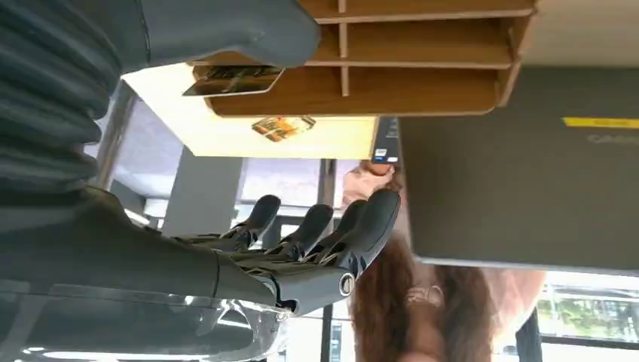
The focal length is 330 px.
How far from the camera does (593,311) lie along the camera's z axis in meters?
3.164

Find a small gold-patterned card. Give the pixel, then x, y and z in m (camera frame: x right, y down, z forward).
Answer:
[282,125], at (-0.058, -0.090, 0.504)

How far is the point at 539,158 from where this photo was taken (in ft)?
0.792

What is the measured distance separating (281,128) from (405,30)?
330 mm

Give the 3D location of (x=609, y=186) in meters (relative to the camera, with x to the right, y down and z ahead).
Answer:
(0.196, 0.002, 0.219)

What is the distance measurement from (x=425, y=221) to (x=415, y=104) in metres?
0.077

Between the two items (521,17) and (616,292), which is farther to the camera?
(616,292)

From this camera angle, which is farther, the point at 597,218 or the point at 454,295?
the point at 454,295

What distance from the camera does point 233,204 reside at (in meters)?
1.045

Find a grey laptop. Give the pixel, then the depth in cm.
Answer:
(512,167), 23.7 cm

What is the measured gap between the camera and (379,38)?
0.205 meters

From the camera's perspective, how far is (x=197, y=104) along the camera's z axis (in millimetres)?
474

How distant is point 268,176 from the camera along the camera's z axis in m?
2.769

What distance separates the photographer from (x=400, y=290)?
68.2 centimetres

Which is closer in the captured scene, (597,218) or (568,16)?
(597,218)

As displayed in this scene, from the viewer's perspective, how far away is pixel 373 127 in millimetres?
505

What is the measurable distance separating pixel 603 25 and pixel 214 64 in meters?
0.342

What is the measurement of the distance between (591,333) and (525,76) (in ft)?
12.955

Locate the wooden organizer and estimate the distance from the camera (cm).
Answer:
(422, 53), 19.9 cm

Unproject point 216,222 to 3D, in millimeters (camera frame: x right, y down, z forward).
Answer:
(-322, 119, 1008)
